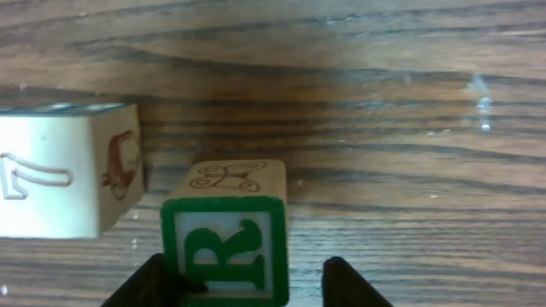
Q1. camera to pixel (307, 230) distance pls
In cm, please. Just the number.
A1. 11.8

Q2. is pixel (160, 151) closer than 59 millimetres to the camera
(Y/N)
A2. N

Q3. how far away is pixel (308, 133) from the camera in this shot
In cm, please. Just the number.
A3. 11.0

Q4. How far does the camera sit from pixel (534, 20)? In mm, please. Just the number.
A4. 100

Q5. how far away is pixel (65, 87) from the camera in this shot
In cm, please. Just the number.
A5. 10.8

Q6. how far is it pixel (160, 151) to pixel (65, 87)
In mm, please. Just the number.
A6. 35

